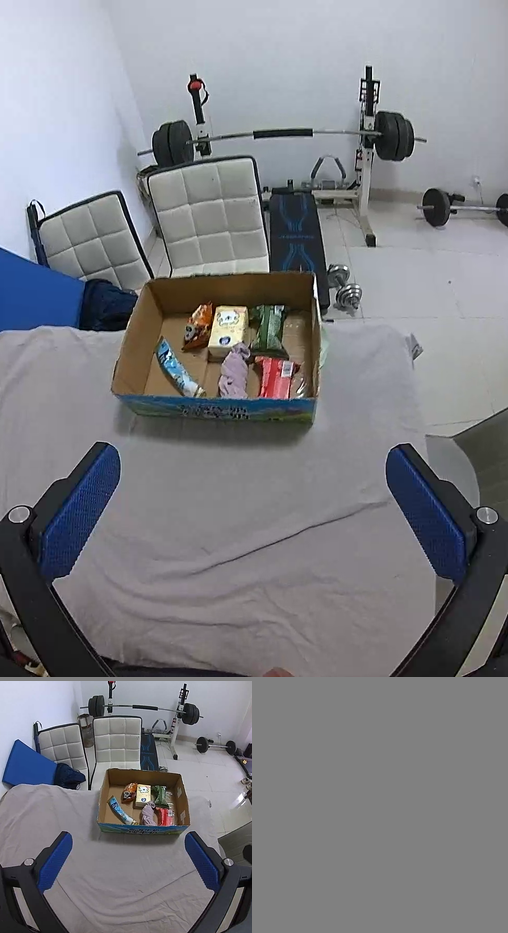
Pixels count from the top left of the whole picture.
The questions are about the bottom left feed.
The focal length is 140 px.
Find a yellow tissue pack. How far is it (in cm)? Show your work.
Position in the image: (143, 794)
Opposite edges: (142, 807), (145, 784)
Size in pixels = sqrt((145 - 142)**2 + (807 - 784)**2) = 23 px
Physical size ~ 10.1 cm
Distance from the camera = focal length * physical size / size in pixels = 140 * 10.1 / 23 = 61.5 cm
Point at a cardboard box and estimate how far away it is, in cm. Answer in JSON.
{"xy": [144, 830], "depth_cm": 49.0}
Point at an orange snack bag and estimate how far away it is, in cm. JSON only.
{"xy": [129, 792], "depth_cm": 59.0}
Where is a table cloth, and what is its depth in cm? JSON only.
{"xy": [40, 819], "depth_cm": 54.0}
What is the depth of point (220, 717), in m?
1.825
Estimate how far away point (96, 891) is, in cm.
39.3
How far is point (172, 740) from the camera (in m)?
2.041
